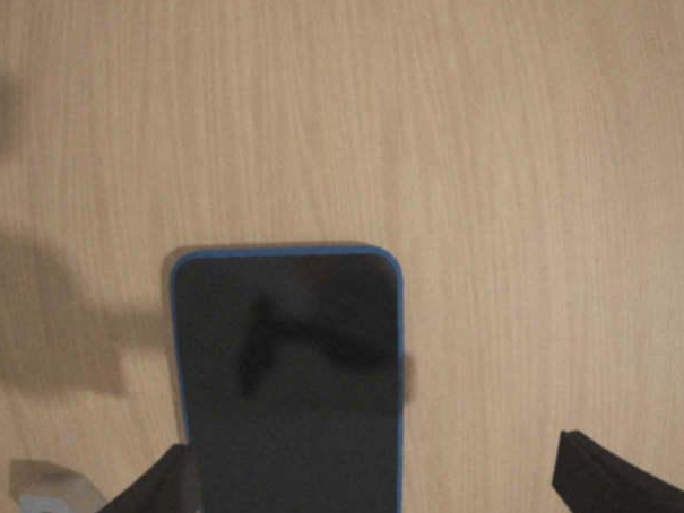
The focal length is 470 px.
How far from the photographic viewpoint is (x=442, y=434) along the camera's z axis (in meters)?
0.156

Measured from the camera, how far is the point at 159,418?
0.156 m

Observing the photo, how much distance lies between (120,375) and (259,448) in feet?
0.189

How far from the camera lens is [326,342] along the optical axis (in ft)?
0.476

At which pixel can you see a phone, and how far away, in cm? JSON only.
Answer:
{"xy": [293, 384], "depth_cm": 14.6}

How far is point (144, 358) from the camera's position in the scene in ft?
0.506

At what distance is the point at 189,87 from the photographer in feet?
0.480

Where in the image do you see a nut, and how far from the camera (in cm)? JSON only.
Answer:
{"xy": [60, 501], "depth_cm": 13.8}

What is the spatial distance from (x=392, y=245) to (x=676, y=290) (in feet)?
0.383

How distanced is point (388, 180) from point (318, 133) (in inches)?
1.07

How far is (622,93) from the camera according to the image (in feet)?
0.479

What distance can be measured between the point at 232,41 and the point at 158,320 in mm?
99

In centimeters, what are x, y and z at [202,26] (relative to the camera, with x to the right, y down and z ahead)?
(-4.8, -8.0, 14.5)

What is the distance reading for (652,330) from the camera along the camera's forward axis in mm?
153

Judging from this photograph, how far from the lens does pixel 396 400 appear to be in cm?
14.7

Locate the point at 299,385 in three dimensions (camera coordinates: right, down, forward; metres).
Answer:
(-0.014, 0.042, 0.146)
